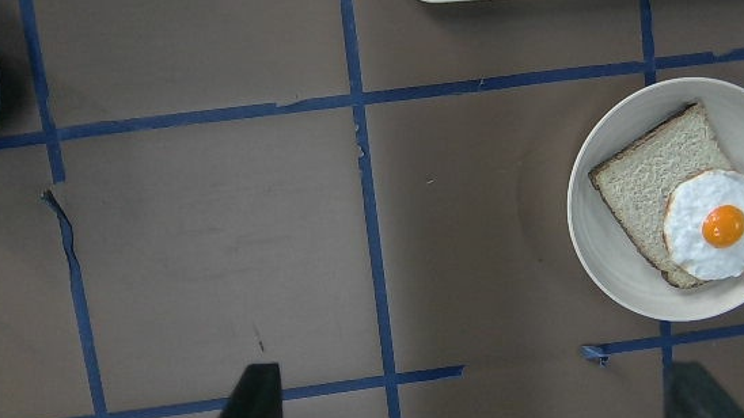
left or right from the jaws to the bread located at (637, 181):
Right.
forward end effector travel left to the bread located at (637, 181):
351 mm.
